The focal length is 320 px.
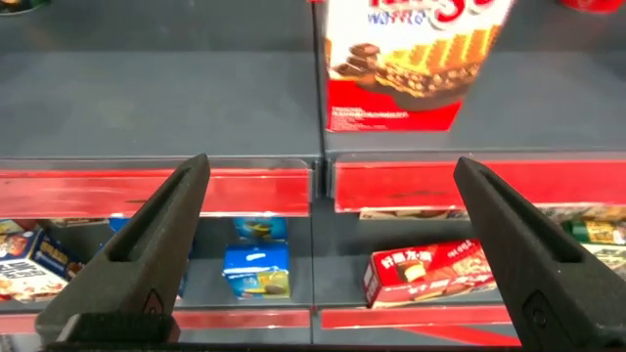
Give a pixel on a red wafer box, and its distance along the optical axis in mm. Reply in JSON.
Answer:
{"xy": [401, 64], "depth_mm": 187}

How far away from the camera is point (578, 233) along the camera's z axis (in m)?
0.445

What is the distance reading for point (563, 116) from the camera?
0.242m

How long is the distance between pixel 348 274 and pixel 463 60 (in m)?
0.438

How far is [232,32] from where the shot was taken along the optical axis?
0.328m

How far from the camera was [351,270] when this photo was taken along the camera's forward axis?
55.6cm

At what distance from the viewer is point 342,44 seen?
178mm

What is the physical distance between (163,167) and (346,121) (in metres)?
0.137

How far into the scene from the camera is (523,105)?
9.80 inches

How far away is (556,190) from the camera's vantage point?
228mm

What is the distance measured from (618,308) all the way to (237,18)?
37.2 centimetres

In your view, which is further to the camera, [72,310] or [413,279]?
[413,279]

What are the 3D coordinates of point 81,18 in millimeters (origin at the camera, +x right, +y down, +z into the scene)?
(-247, -170, 340)

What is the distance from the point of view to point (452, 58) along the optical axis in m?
0.184

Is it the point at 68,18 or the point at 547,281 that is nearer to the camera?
the point at 547,281

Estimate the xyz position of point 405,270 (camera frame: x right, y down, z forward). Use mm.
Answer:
(136, 136, 454)

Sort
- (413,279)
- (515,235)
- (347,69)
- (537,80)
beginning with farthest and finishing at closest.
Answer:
(413,279), (537,80), (347,69), (515,235)

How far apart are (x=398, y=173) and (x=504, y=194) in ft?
0.398
